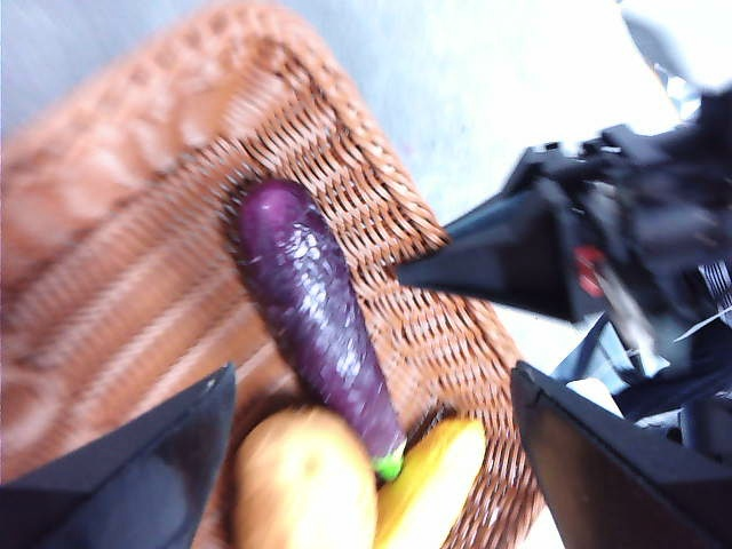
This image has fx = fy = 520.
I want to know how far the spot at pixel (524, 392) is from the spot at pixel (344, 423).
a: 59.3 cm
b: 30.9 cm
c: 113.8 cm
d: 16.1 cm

d: 16.1 cm

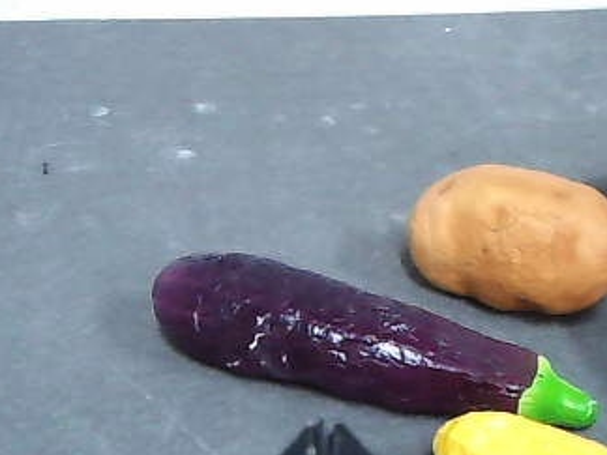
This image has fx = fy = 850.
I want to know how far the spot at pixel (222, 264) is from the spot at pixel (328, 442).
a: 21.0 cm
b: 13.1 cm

a: 21.0 cm

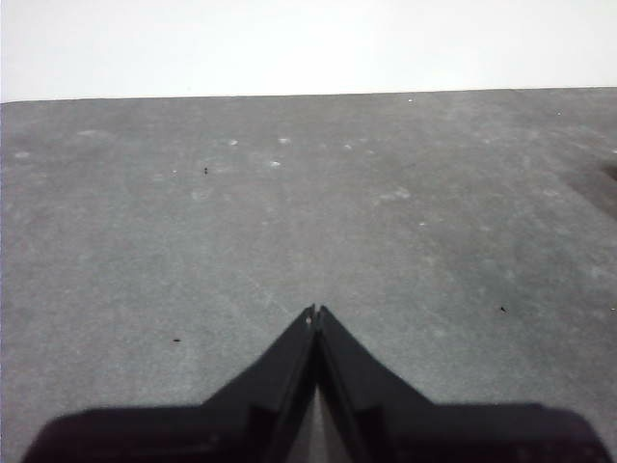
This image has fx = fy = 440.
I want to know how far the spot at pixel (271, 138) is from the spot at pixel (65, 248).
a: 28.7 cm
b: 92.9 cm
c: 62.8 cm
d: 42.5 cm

a: 28.7 cm

